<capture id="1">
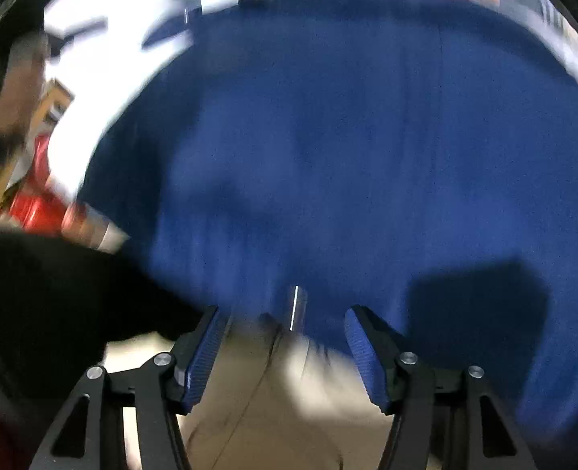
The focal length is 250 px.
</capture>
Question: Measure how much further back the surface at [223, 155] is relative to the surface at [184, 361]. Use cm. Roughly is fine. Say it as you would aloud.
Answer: Nine centimetres

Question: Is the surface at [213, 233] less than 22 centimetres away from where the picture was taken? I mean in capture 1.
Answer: Yes

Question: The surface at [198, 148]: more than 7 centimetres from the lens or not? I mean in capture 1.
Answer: Yes

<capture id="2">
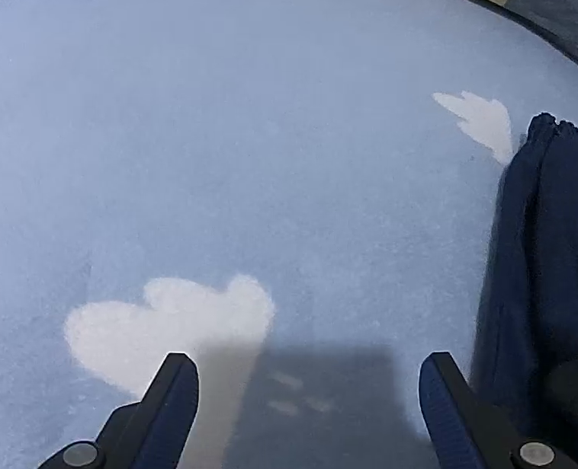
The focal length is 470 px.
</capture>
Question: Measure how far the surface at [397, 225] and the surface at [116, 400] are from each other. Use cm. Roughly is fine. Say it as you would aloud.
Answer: Eighteen centimetres

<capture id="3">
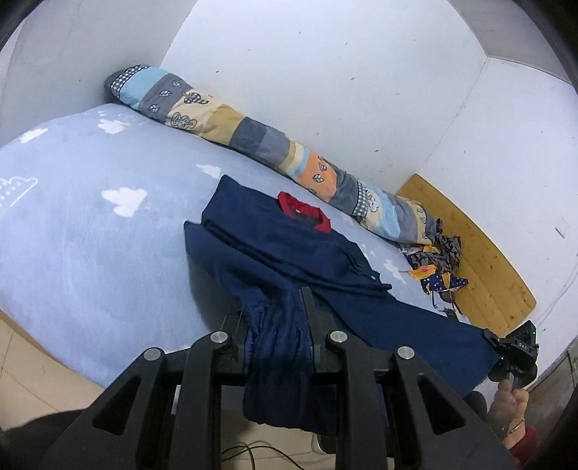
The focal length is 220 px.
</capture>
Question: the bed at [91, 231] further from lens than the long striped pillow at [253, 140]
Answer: No

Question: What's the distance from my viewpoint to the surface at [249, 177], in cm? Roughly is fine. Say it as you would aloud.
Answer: Sixty-nine centimetres

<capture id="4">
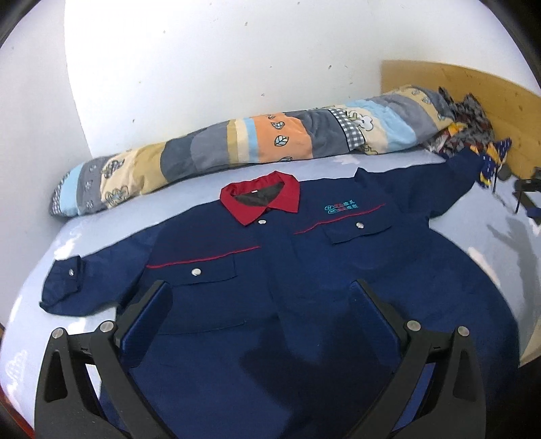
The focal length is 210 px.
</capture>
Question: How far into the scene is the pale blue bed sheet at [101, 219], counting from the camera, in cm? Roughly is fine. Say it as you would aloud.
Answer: Fifty-six centimetres

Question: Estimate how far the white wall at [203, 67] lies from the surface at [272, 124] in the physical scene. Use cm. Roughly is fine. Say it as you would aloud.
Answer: Sixty-one centimetres

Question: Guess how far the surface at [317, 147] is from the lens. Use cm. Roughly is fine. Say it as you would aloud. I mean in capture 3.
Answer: One hundred thirty-three centimetres

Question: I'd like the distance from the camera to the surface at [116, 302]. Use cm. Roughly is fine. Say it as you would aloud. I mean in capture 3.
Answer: Twenty-one centimetres

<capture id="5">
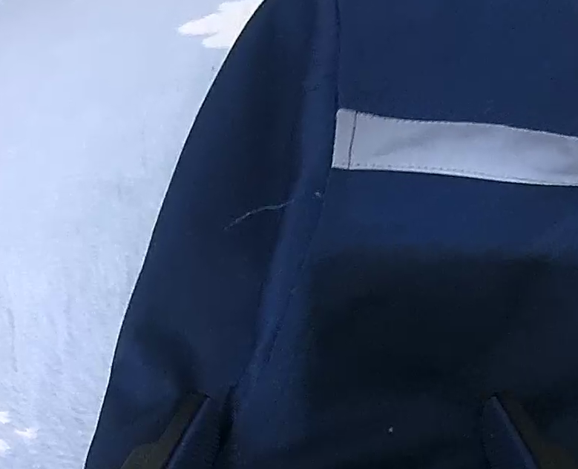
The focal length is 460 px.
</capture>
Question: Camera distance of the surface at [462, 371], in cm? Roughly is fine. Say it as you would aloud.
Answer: Eleven centimetres

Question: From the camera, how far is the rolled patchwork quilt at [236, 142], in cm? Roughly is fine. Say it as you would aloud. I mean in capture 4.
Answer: Fifty-nine centimetres

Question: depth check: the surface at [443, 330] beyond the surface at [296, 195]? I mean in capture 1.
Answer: No

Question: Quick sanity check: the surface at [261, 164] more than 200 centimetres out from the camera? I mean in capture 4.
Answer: No

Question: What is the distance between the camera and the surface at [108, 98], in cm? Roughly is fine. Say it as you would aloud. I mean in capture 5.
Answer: Twenty-six centimetres

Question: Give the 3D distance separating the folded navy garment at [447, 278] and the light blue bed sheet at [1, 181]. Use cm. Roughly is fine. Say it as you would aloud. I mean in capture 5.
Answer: Twenty-five centimetres

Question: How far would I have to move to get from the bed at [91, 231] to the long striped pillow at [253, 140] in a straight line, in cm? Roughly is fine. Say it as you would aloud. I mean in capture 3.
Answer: Sixty-six centimetres

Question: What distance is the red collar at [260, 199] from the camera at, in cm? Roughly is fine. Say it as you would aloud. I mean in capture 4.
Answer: Forty-four centimetres

